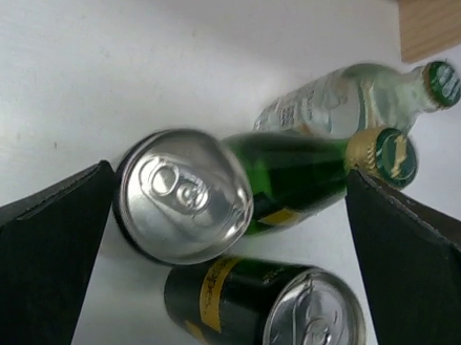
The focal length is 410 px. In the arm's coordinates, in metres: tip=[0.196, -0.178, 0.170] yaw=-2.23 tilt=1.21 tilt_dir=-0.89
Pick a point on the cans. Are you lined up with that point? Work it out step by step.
Cans: at (185, 196)
Where the gripper would land if lowered vertically: (205, 181)
Gap right in the image ~ -0.009 m
Gap up in the image ~ -0.007 m
Image right, in the arm's axes = (cos(yaw), sin(yaw)) = (cos(-2.23), sin(-2.23)) = (-0.612, -0.790)
Image up, in the arm's axes = (-sin(yaw), cos(yaw)) = (0.790, -0.612)
Move = gap right * image right + gap up * image up = -0.009 * (-0.612, -0.790) + (-0.007) * (0.790, -0.612) = (0.000, 0.011) m
Goal = tip + move = (0.196, -0.178) + (0.000, 0.011) = (0.196, -0.167) m
Distance to move = sqrt(0.000**2 + 0.011**2) = 0.011 m
Lined up (within 0.02 m)? 0.011 < 0.02, so yes
